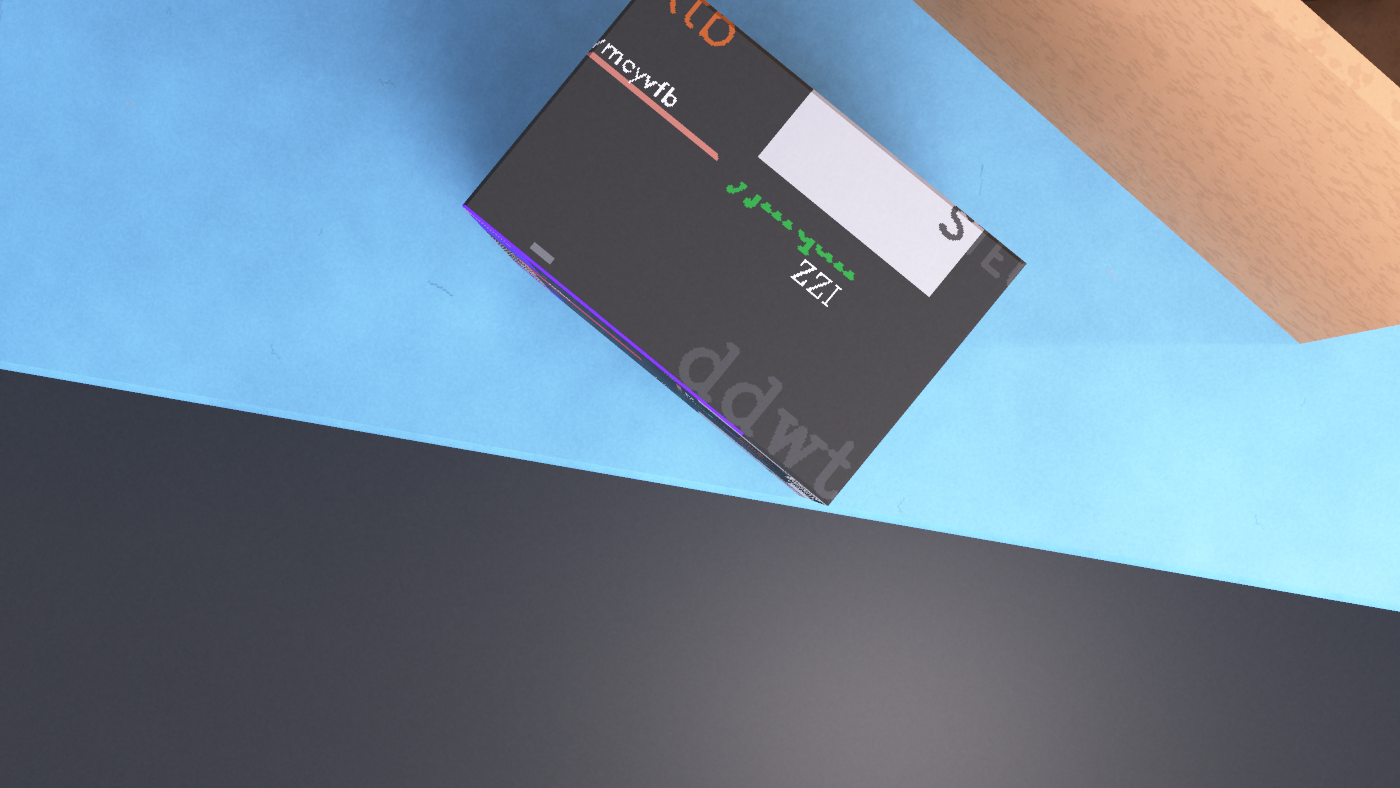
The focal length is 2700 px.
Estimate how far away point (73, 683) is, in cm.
139.5
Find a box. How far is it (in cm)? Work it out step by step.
Location: (742, 240)
Endpoints: (558, 89), (923, 388)
Apparent span = sqrt((923 - 558)^2 + (388 - 89)^2) = 472 px
True span: about 9.3 cm
Distance = focal length * true span / apparent span = 2700 * 9.3 / 472 = 53.2 cm
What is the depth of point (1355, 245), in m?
0.563
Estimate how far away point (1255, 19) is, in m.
0.481
